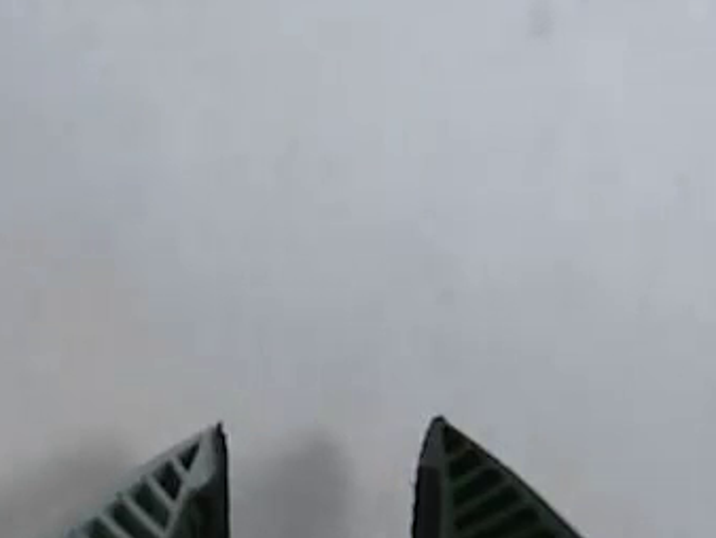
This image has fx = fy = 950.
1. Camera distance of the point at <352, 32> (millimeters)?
Approximately 141 mm.
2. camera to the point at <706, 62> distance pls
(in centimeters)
Somewhere near 15 cm.
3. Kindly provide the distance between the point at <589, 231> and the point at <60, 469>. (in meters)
0.08 m or so.
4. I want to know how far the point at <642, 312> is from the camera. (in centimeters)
14 cm.
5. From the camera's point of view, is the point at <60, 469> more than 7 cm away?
Yes.
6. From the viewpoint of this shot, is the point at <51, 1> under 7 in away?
Yes.
